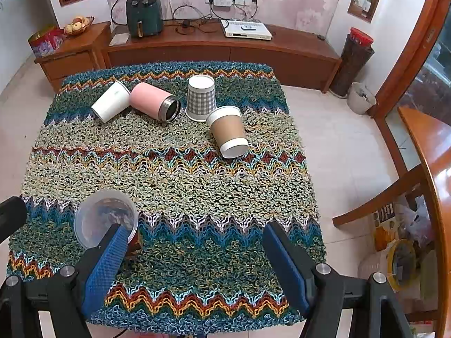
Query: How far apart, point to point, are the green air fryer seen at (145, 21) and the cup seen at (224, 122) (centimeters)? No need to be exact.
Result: 116
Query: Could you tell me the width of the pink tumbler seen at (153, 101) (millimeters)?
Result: 59
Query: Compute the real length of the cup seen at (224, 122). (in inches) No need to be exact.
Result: 4
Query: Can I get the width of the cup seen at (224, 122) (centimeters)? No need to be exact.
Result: 6
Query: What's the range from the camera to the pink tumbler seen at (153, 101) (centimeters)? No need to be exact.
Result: 42
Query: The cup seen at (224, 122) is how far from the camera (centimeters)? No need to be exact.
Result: 38
